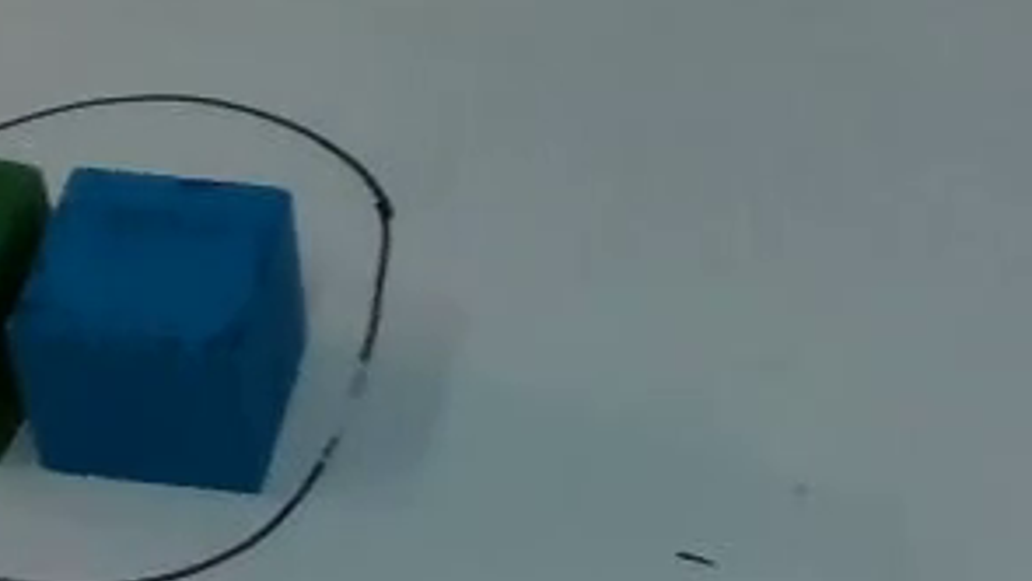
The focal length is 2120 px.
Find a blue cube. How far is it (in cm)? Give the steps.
Position in the image: (159, 309)
Edge pixels: (140, 477), (172, 181)
Size in pixels = sqrt((172 - 140)^2 + (477 - 181)^2) = 298 px
Real size: about 6.7 cm
Depth = focal length * real size / size in pixels = 2120 * 6.7 / 298 = 47.7 cm
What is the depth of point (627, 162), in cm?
55.6
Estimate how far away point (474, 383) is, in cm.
50.6
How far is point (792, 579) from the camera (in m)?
0.470
